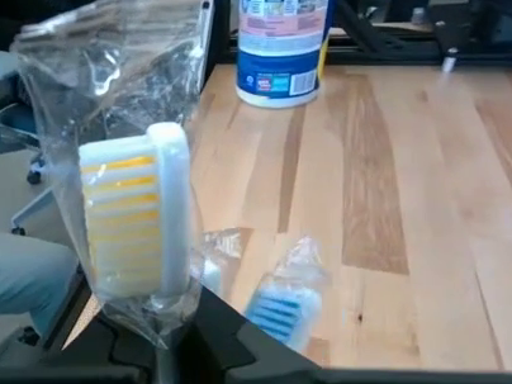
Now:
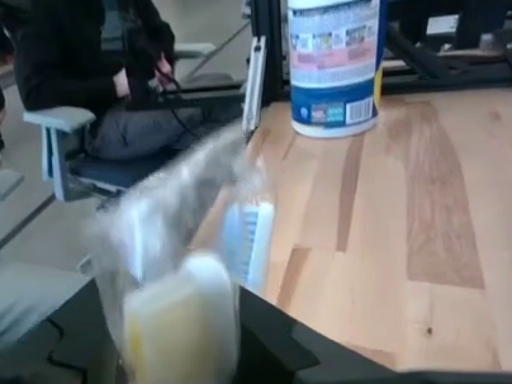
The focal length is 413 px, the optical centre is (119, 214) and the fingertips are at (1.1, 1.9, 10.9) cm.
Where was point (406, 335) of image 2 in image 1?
[340, 322]
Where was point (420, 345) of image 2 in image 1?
[351, 332]
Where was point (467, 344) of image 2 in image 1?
[391, 330]
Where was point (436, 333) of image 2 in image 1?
[366, 320]
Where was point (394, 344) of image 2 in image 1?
[330, 331]
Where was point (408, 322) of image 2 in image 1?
[342, 308]
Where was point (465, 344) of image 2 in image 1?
[390, 330]
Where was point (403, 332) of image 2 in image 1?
[338, 319]
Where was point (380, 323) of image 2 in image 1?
[318, 309]
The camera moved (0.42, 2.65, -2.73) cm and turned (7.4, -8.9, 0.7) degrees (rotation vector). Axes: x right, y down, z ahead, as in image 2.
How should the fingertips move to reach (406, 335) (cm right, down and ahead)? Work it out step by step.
Match in image 1: (340, 322)
Lens distortion: small
With the camera's turn undone = (340, 322) rotated by (-7.4, 8.9, -0.7) degrees = (446, 393)
Disparity in y = 393 - 335 = 58 px
Pixels from centre = 393 - 214 = 179 px
Depth = (focal length · move down - pixels from centre · move ahead) / disparity = (413 · 2.65 - 179 · (-2.73)) / 58 = (1094.45 - (-488.67)) / 58 = 1583.12 / 58 = 27.3 cm
Right of the camera ≈ 19.2 cm
Down from the camera ≈ 8.1 cm
Offset = (right, down, depth) - fingertips = (19.2, 8.1, 27.3) - (1.1, 1.9, 10.9) = (18.1, 6.2, 16.4) cm
Between the fingers? no
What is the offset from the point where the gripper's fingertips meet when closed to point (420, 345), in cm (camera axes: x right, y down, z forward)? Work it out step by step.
Match in image 1: (351, 332)
Lens distortion: small
With the camera's turn undone = (351, 332) rotated by (-7.4, 8.9, -0.7) degrees = (462, 406)
Disparity in y = 406 - 345 = 61 px
Pixels from centre = 406 - 214 = 192 px
Depth = (focal length · move down - pixels from centre · move ahead) / disparity = (413 · 2.65 - 192 · (-2.73)) / 61 = (1094.45 - (-524.16)) / 61 = 1618.61 / 61 = 26.5 cm
Right of the camera ≈ 19.6 cm
Down from the camera ≈ 8.5 cm
Offset = (right, down, depth) - fingertips = (19.6, 8.5, 26.5) - (1.1, 1.9, 10.9) = (18.5, 6.6, 15.6) cm
Between the fingers? no
